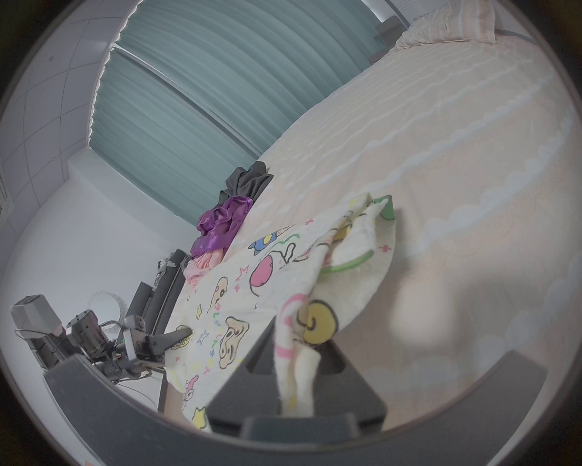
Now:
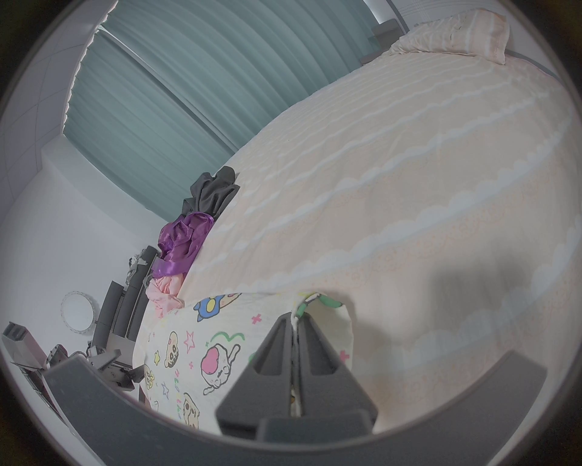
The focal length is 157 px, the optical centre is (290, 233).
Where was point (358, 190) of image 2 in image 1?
[383, 145]
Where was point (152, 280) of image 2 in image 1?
[190, 261]
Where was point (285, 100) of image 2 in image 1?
[303, 104]
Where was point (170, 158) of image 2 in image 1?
[197, 165]
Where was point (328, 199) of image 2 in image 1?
[361, 156]
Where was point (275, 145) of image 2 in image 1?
[302, 139]
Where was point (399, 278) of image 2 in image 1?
[425, 182]
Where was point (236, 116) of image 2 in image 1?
[258, 123]
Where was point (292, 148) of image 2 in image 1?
[320, 136]
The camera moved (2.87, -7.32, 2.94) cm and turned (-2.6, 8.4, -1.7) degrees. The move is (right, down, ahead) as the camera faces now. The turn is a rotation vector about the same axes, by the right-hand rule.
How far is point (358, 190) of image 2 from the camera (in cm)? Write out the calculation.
Same point in image 1: (383, 145)
Lens distortion: too large to triangulate
Depth by eye ≈ 14.7 cm
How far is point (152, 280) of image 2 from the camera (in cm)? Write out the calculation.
Same point in image 1: (190, 261)
Lens distortion: too large to triangulate
Depth by eye ≈ 32.6 cm
